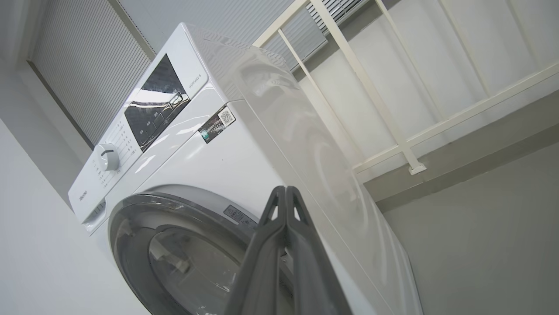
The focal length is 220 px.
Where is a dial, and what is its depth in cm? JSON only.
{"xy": [106, 156], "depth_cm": 40.5}
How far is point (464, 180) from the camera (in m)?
0.842
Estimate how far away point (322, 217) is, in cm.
33.7
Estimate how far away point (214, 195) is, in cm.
33.9
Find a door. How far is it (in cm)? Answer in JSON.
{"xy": [175, 244], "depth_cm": 47.2}
